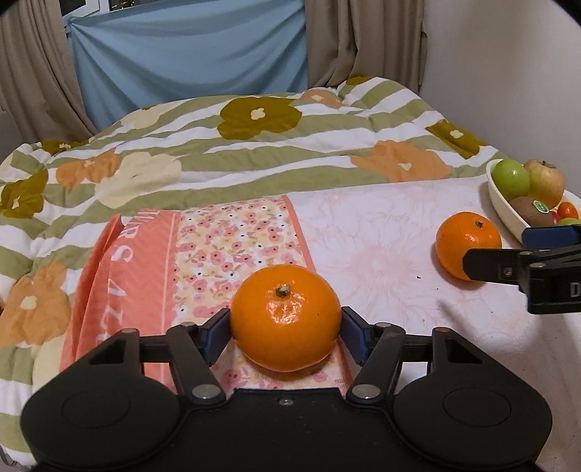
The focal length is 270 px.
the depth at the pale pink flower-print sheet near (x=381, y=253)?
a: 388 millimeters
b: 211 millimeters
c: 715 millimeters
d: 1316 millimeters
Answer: b
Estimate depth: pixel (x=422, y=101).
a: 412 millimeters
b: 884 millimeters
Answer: b
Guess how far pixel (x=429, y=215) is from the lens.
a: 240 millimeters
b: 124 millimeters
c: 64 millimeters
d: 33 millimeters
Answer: a
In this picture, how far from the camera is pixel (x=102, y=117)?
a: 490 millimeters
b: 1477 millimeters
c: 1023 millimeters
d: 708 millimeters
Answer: c
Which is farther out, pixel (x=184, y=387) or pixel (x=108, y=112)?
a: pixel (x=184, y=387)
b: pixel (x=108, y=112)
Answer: b
